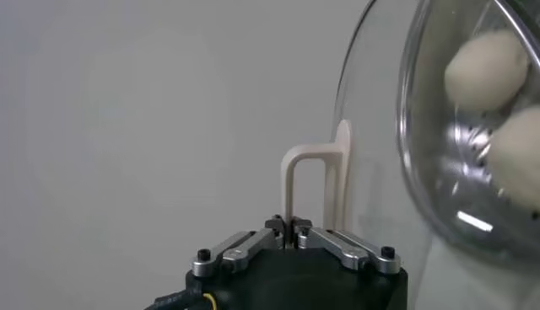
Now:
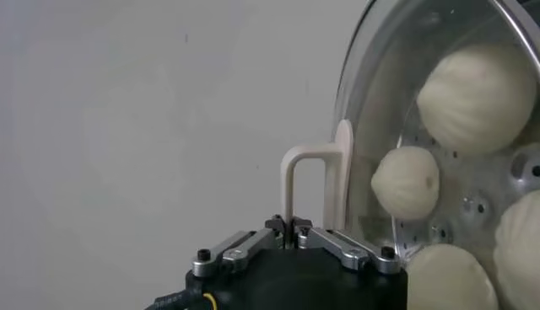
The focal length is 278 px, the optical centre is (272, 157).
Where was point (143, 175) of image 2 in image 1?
[188, 108]
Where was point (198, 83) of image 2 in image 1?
[248, 12]
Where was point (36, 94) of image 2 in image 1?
[89, 21]
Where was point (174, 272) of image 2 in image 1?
[211, 210]
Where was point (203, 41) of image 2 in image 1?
out of view
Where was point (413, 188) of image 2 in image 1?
[498, 64]
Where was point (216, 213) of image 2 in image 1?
[257, 150]
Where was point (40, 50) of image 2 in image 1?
out of view
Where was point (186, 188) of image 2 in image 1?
[228, 122]
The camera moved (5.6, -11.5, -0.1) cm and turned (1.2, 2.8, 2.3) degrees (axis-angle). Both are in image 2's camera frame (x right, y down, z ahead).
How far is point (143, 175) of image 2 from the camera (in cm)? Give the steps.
Same point in image 1: (188, 108)
Lens distortion: small
Without the rotation = (188, 108) rotated by (-1.2, -2.8, -2.3) degrees = (171, 117)
Shift in y = 117 - 175 = -58 px
Pixels from centre = 117 - 157 = -40 px
Depth = (focal length × move down - pixels from centre × move ahead) / shift = (278 × (-11.5) - (-40) × (-0.1)) / (-58) = (-3197 - 4) / (-58) = -3201 / (-58) = 55.2 cm
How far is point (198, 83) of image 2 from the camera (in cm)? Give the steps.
Same point in image 1: (248, 12)
Lens distortion: small
Without the rotation = (248, 12) rotated by (-1.2, -2.8, -2.3) degrees = (229, 20)
Shift in y = 20 - 83 = -63 px
Pixels from centre = 20 - 157 = -137 px
Depth = (focal length × move down - pixels from centre × move ahead) / shift = (278 × (-11.5) - (-137) × (-0.1)) / (-63) = (-3197 - 13.7) / (-63) = -3210.7 / (-63) = 51.0 cm
